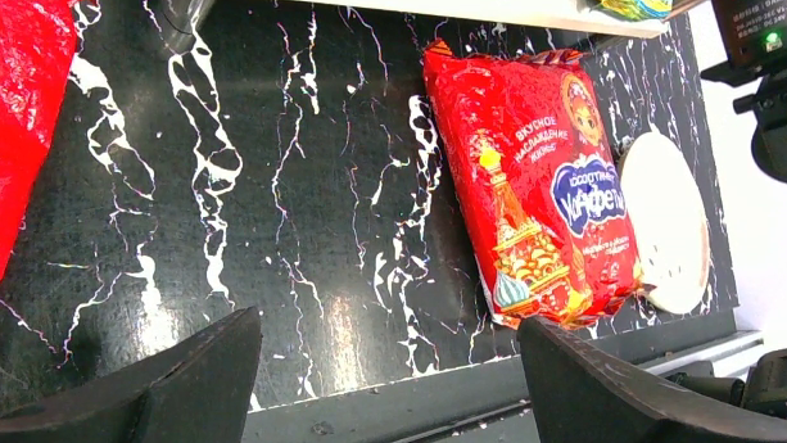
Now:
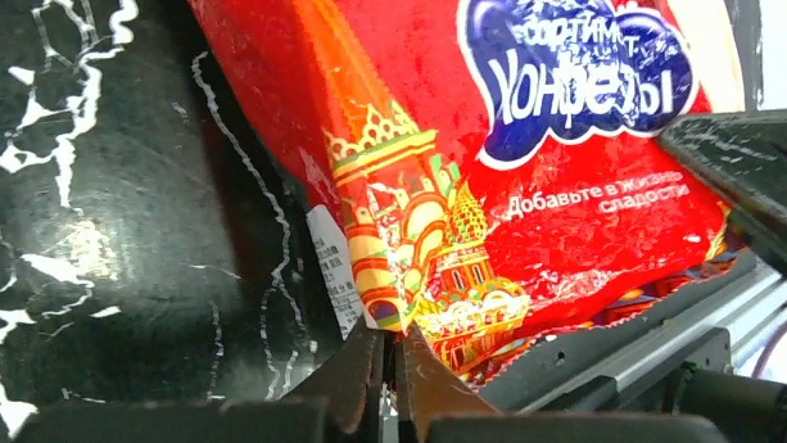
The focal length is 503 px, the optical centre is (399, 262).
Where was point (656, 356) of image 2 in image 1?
[660, 368]
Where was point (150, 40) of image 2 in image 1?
[444, 183]
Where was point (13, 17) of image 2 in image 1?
[412, 177]
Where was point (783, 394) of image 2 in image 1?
[738, 385]
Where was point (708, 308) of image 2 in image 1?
[696, 349]
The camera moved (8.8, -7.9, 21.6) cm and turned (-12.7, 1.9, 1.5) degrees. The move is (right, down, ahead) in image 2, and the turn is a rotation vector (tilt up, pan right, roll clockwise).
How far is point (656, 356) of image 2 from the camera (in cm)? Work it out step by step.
In image 1: (660, 368)
Lens distortion: small
With the camera's turn undone = (660, 368) rotated by (12.7, -1.9, -1.5) degrees = (635, 248)
Disparity in y = 248 - 356 = -108 px
Pixels from centre = 248 - 262 = -14 px
Depth = (focal length * move down - pixels from centre * move ahead) / disparity = (503 * (-7.9) - (-14) * 21.6) / (-108) = (-3973.7 - (-302.4)) / (-108) = -3671.3 / (-108) = 34.0 cm
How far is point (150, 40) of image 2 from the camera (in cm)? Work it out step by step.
In image 1: (444, 183)
Lens distortion: small
With the camera's turn undone = (444, 183) rotated by (12.7, -1.9, -1.5) degrees = (426, 62)
Disparity in x = 426 - 150 = 276 px
Pixels from centre = 426 - 399 = 27 px
Depth = (focal length * move right - pixels from centre * move ahead) / disparity = (503 * 8.8 - 27 * 21.6) / 276 = (4426.4 - 583.2) / 276 = 3843.2 / 276 = 13.9 cm
